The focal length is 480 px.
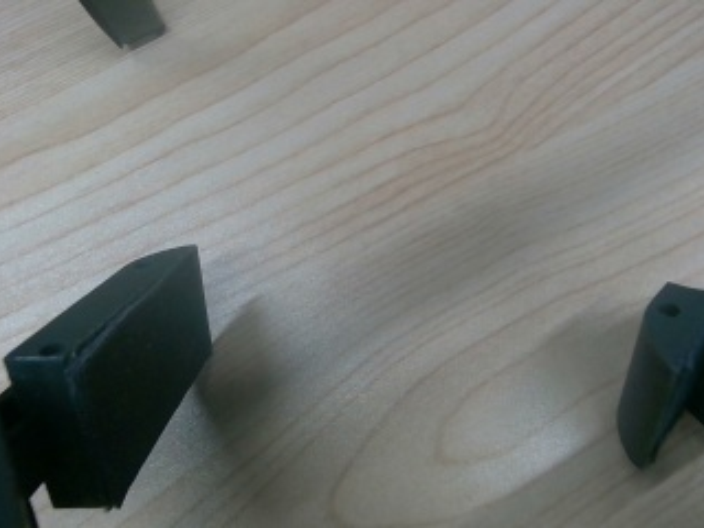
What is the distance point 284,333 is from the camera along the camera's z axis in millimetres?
116

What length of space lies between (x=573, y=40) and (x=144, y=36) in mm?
131

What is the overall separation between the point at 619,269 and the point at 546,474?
5.0cm

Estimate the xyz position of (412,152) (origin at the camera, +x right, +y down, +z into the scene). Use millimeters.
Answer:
(17, -30, 129)

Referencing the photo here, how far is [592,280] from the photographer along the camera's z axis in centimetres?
11.0

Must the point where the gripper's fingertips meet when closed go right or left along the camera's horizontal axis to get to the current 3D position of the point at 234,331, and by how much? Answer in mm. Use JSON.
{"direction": "left", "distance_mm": 45}

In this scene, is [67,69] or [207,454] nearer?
[207,454]

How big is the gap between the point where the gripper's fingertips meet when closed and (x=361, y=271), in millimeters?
17

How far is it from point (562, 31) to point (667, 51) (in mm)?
30

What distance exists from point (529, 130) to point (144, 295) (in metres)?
0.10

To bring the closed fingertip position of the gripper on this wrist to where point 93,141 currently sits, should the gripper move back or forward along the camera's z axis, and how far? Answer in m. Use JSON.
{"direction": "forward", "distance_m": 0.030}

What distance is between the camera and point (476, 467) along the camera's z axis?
0.10 meters

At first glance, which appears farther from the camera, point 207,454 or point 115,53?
point 115,53

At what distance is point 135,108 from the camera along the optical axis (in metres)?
0.14

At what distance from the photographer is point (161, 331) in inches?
3.10

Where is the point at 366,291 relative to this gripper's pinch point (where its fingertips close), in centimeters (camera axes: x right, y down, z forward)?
(-1.3, -0.1, 0.4)

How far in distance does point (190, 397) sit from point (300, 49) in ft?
0.34

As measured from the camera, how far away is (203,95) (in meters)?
0.14

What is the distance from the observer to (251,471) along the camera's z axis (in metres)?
0.10

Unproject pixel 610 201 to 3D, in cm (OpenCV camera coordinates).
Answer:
(6.6, -1.6, 11.7)

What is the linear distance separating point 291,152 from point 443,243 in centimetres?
4.9

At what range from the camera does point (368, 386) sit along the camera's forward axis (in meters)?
0.11

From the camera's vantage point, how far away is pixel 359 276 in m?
0.12

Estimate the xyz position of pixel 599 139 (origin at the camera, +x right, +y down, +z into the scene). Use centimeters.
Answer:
(6.6, -3.3, 12.4)
